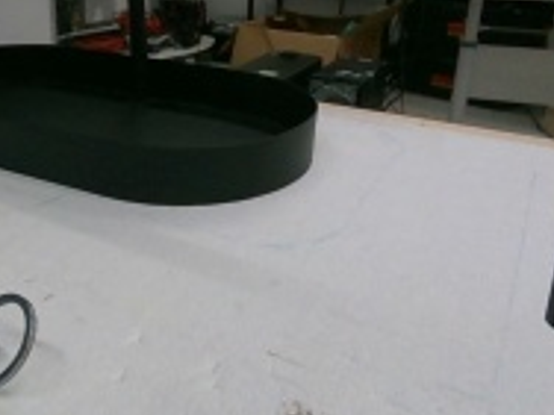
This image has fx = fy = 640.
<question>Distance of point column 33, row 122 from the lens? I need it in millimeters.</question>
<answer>406 millimeters</answer>
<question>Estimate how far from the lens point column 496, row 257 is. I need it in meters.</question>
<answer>0.283 meters</answer>
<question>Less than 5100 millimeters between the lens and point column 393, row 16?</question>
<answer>yes</answer>
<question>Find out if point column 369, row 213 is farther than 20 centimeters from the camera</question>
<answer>yes</answer>
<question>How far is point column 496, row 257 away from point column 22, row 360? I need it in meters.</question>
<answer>0.194 meters</answer>
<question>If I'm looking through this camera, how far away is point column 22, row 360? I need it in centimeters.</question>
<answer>18.4 centimeters</answer>
